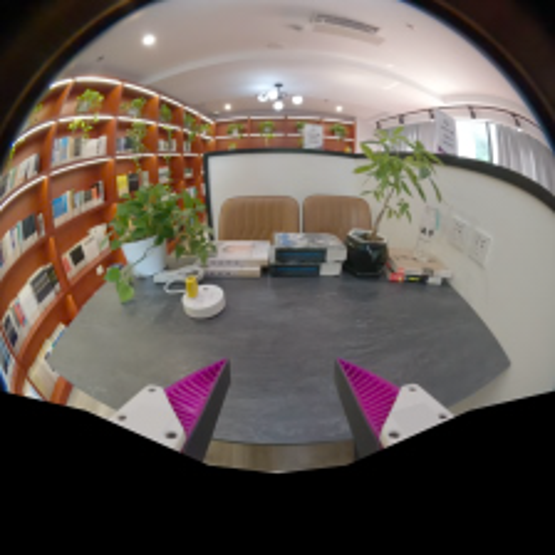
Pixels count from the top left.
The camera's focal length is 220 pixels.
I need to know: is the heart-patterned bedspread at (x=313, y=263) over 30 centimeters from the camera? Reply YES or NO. Not found.
Can you see a potted plant? Reply YES or NO. YES.
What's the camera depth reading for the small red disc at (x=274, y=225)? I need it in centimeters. No small red disc visible.
Is the grey table at (x=273, y=335) nearer than 17 centimeters to the camera or not? Reply YES or NO. NO.
